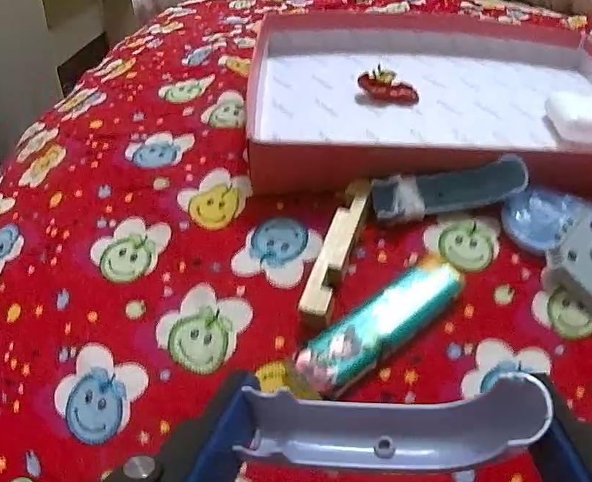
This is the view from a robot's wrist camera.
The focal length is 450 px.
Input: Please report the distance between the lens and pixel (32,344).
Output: 17.1cm
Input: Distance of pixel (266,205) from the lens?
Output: 22.1cm
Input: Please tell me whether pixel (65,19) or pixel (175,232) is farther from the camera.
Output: pixel (65,19)
